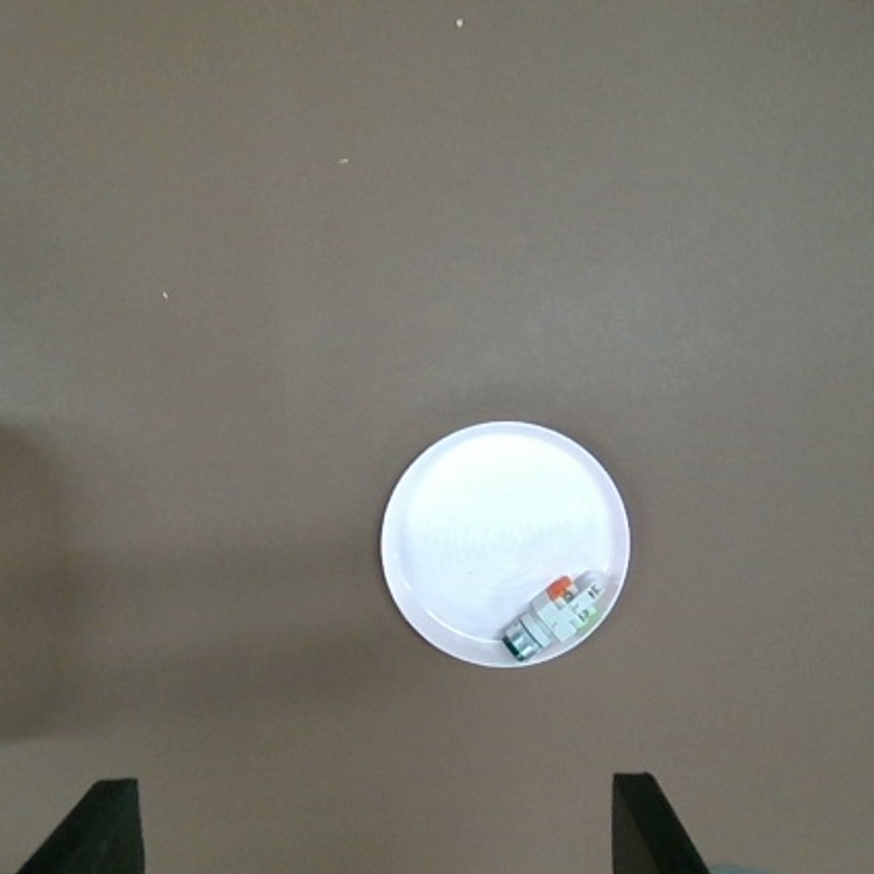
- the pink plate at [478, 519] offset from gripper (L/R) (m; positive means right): +0.051
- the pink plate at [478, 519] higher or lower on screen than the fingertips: higher
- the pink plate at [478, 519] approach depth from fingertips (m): 0.445
